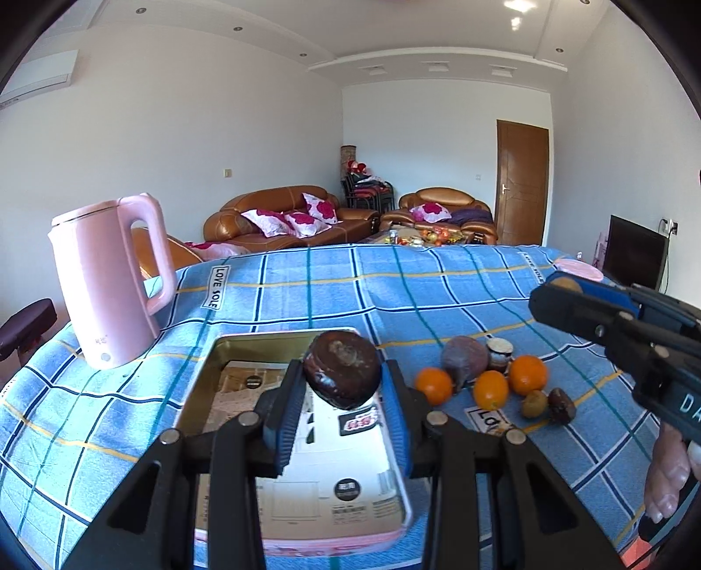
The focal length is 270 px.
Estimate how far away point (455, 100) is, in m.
3.076
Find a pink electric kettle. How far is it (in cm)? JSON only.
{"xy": [125, 335], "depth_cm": 26.9}
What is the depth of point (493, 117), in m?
2.939
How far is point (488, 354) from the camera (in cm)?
25.5
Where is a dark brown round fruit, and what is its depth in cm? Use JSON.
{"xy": [341, 363], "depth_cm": 11.2}
